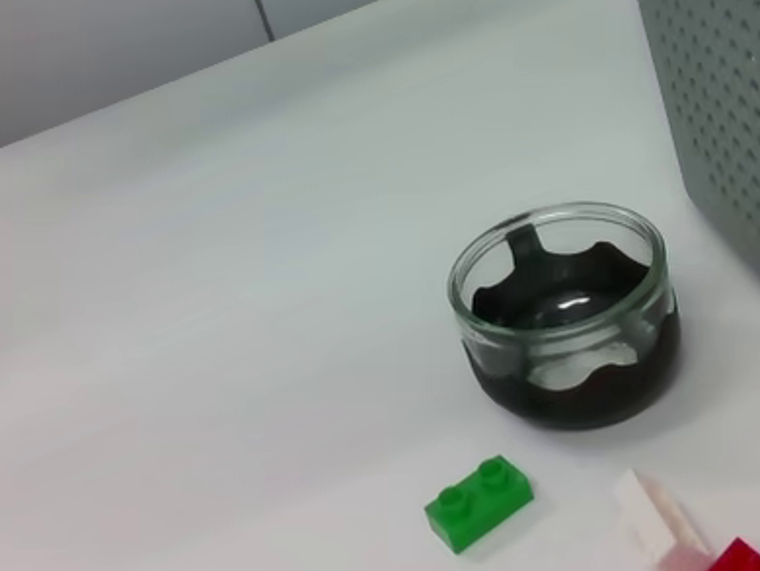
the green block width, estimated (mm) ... 17
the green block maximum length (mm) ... 32
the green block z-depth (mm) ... 370
